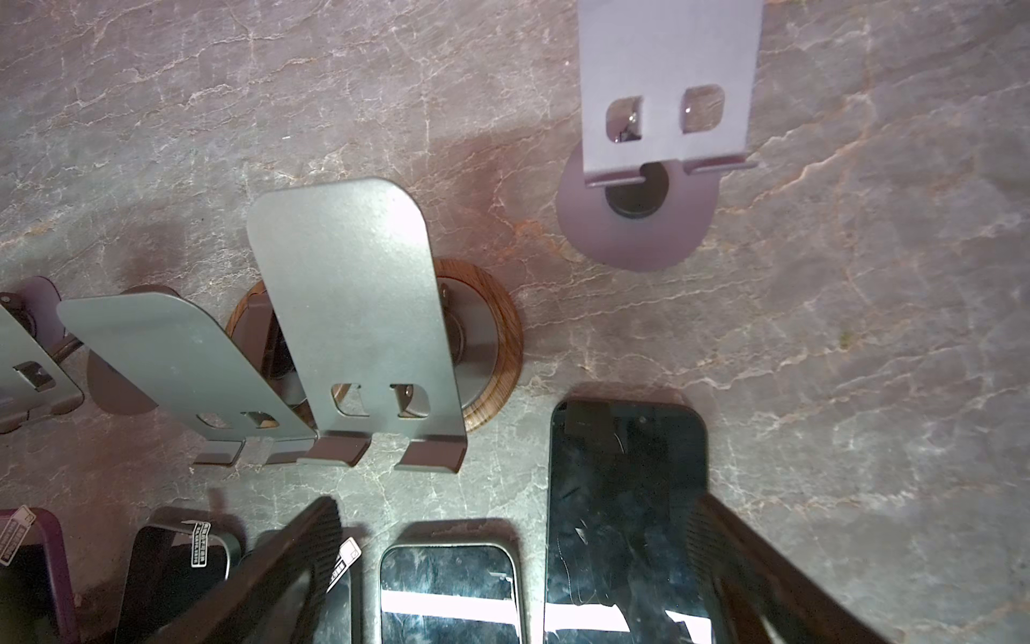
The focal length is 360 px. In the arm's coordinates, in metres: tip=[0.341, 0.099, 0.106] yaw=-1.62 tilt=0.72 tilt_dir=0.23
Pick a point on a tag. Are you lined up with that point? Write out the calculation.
Tag: at (352, 546)
Where the gripper would land if lowered vertically: (546, 463)
Error right in the picture: about -0.100 m
Error up in the picture: about -0.041 m
Picture right, in the arm's axes = (cos(yaw), sin(yaw)) = (cos(-1.62), sin(-1.62)) = (-0.049, -0.999)
Picture up, in the arm's axes = (-sin(yaw), cos(yaw)) = (0.999, -0.049)
Move = error right * picture right + error up * picture up = -0.100 * (-0.049, -0.999) + (-0.041) * (0.999, -0.049) = (-0.036, 0.102) m
Goal = tip + move = (0.341, 0.099) + (-0.036, 0.102) = (0.305, 0.201) m
Length of the move = sqrt((-0.036)^2 + 0.102^2) = 0.108 m
Lined up (within 0.02 m)? 0.108 >= 0.02, so no
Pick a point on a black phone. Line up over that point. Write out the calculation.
Black phone: at (627, 450)
Where the gripper would land if lowered vertically: (546, 463)
Error right in the picture: about 0.039 m
Error up in the picture: about 0.007 m
Picture right, in the arm's axes = (cos(yaw), sin(yaw)) = (cos(-1.62), sin(-1.62)) = (-0.049, -0.999)
Picture up, in the arm's axes = (-sin(yaw), cos(yaw)) = (0.999, -0.049)
Move = error right * picture right + error up * picture up = 0.039 * (-0.049, -0.999) + 0.007 * (0.999, -0.049) = (0.005, -0.039) m
Goal = tip + move = (0.341, 0.099) + (0.005, -0.039) = (0.346, 0.060) m
Length of the move = sqrt(0.005^2 + (-0.039)^2) = 0.039 m
Lined up before moving (within 0.02 m)? 0.039 >= 0.02, so no
